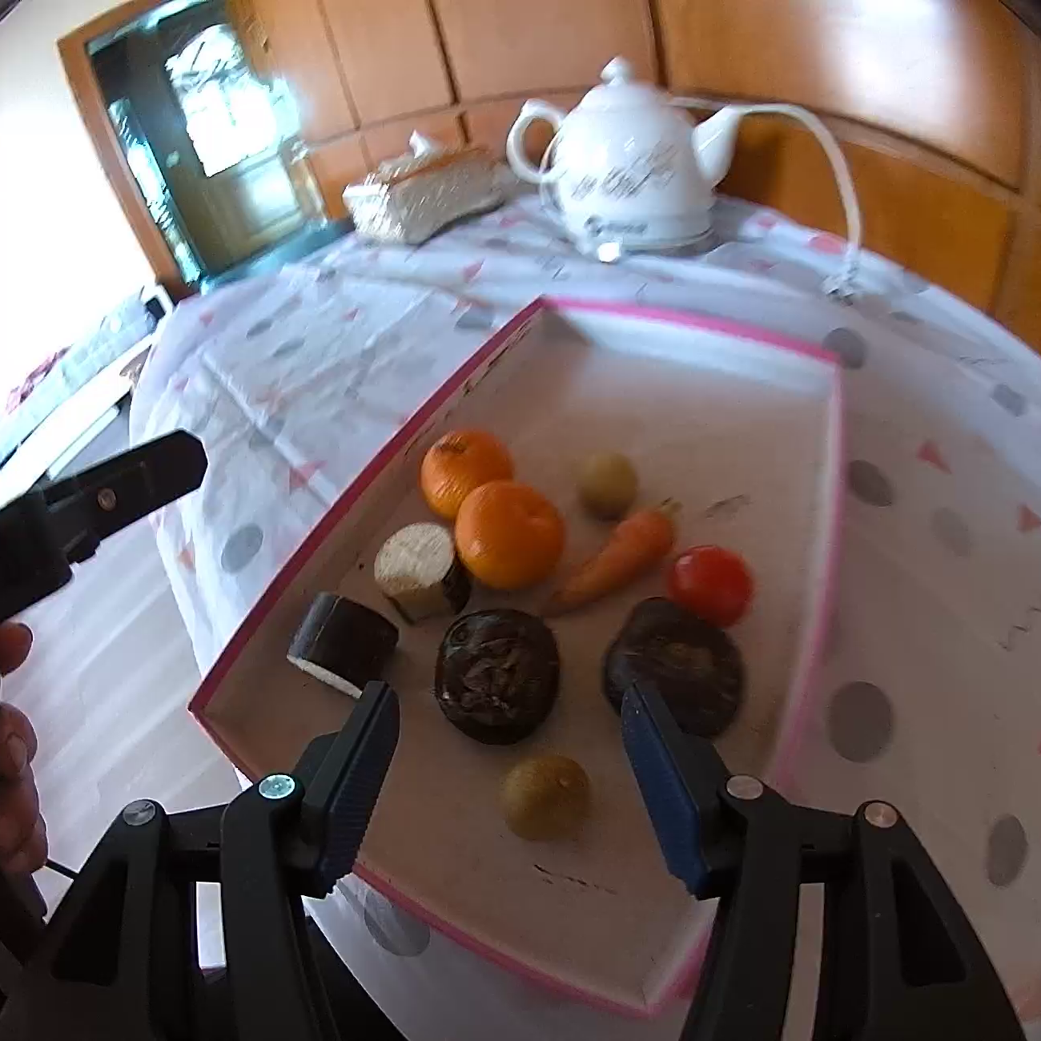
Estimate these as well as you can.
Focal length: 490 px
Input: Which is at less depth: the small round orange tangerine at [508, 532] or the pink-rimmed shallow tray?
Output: small round orange tangerine
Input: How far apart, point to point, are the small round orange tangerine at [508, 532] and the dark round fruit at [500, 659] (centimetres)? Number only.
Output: 4
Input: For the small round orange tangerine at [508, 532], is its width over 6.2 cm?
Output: no
